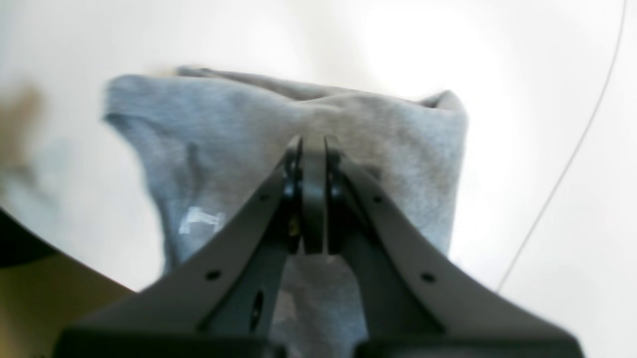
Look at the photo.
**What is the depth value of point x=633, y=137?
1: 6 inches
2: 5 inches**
1

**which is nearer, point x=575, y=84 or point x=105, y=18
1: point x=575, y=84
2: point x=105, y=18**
1

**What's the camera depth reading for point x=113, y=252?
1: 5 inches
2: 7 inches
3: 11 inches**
3

